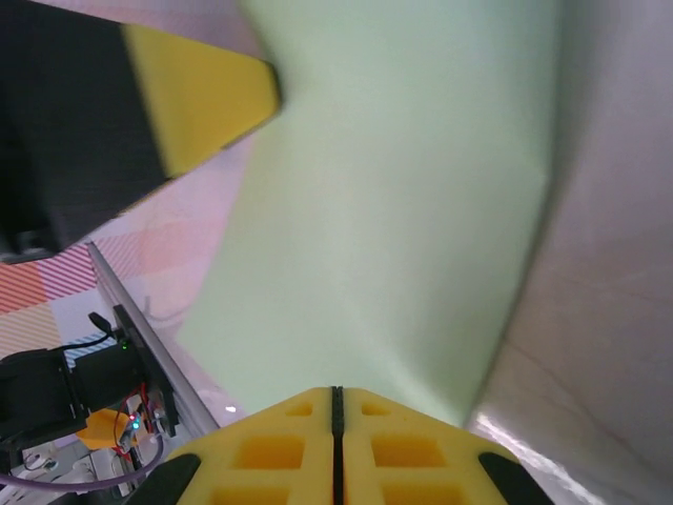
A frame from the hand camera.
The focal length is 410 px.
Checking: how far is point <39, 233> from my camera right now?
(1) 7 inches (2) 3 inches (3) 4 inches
(3)
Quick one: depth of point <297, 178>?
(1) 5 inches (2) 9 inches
(1)
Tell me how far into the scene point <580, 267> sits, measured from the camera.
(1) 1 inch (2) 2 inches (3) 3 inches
(3)
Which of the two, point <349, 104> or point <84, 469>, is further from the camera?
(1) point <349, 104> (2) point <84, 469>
(2)
